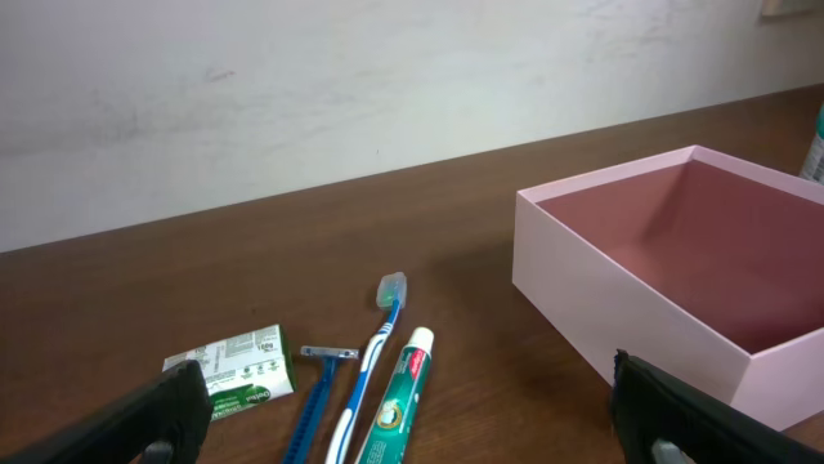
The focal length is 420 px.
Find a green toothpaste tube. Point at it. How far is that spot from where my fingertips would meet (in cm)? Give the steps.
Where the fingertips would meet: at (408, 381), depth ≈ 9.5 cm
Green toothpaste tube: at (384, 445), depth ≈ 24.4 cm
Forward = object depth - fingertip depth = 24.4 - 9.5 = 14.9 cm
Right of the fingertips ≈ -1.6 cm
Down from the fingertips ≈ 9.1 cm
Total distance = sqrt(forward^2 + right^2 + down^2) = sqrt(14.9^2 + (-1.6)^2 + 9.1^2) = 17.5 cm
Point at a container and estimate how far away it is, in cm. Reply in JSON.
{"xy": [671, 250], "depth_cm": 39.8}
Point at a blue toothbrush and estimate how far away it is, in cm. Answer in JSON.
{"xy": [393, 282], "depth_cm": 37.9}
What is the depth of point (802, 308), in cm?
31.3
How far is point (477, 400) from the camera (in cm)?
28.3
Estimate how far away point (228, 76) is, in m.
0.52
